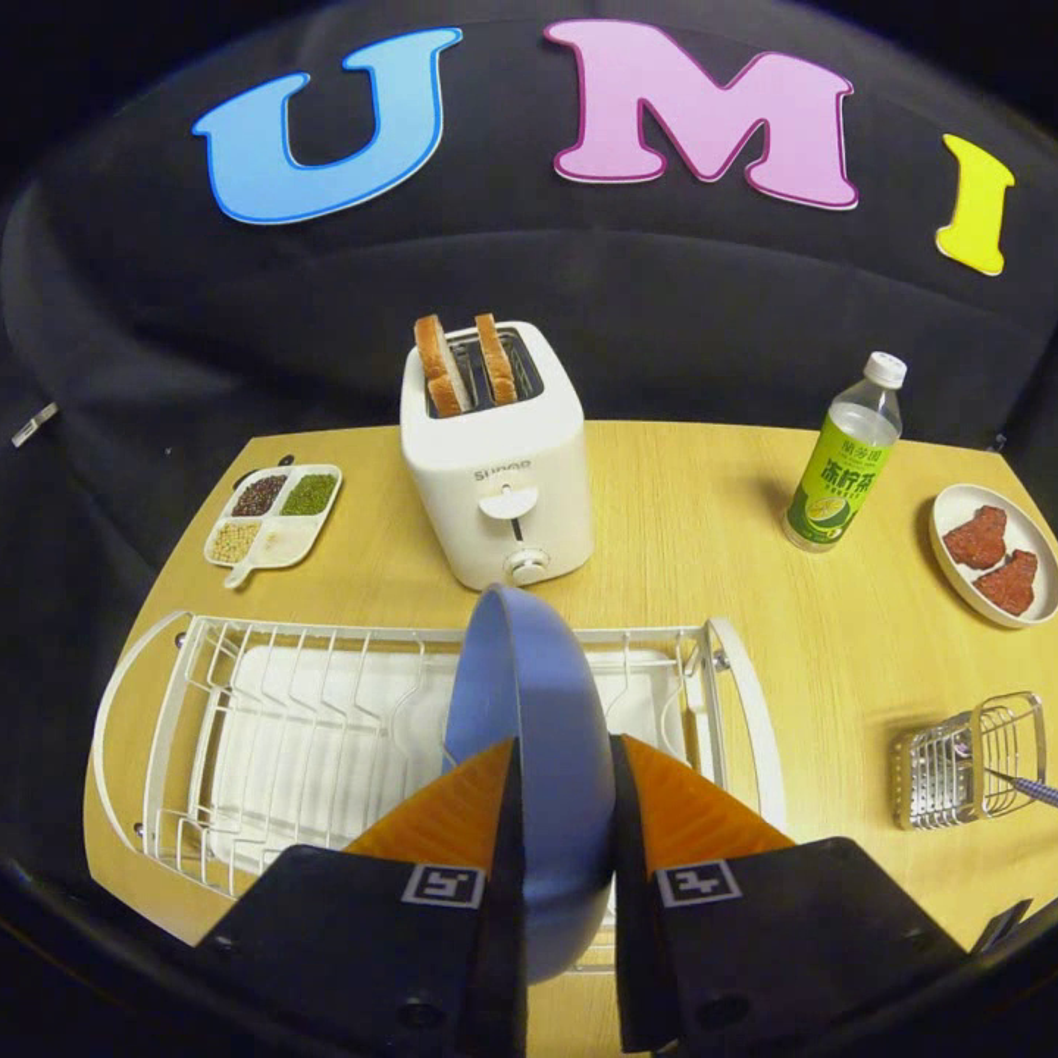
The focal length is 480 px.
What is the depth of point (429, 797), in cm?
9.9
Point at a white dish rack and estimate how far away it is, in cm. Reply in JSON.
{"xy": [281, 735], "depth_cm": 29.4}
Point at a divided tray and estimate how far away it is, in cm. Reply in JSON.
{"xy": [278, 513], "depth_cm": 45.3}
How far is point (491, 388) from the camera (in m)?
0.331
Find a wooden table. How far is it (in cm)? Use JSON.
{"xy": [736, 531], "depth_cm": 46.0}
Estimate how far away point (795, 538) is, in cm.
43.6
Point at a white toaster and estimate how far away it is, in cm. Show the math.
Position in the image: (498, 465)
Opposite edges: (412, 473), (585, 440)
Size in the image = sqrt((585 - 412)^2 + (473 - 440)^2) = 176 px
True size ≈ 11.5 cm
Depth = focal length * true size / size in the image = 480 * 11.5 / 176 = 31.4 cm
